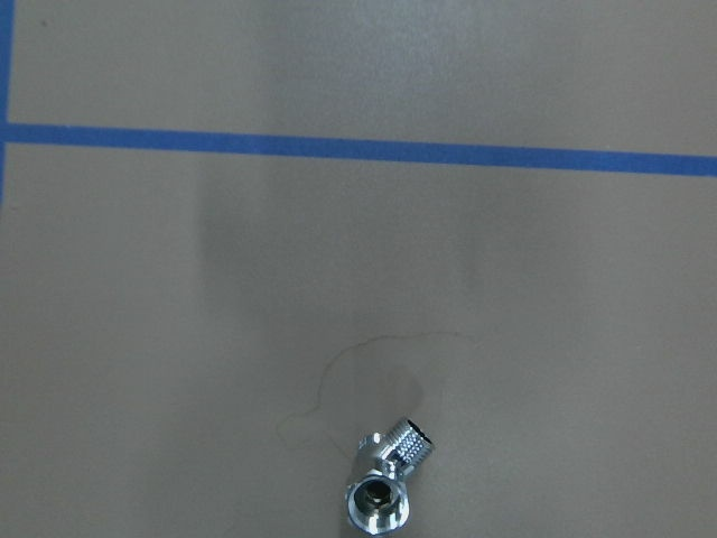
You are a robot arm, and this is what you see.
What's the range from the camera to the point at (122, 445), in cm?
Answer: roughly 26.4 cm
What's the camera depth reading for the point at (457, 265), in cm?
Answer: roughly 25.8 cm
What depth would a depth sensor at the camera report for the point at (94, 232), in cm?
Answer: roughly 26.3 cm
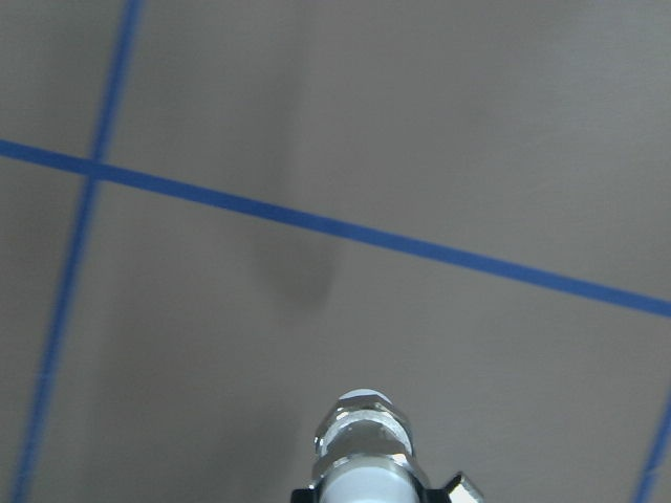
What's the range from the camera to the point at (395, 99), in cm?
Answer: roughly 30.3 cm
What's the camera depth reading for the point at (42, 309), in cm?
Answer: roughly 32.0 cm
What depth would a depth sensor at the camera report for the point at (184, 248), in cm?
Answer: roughly 31.5 cm
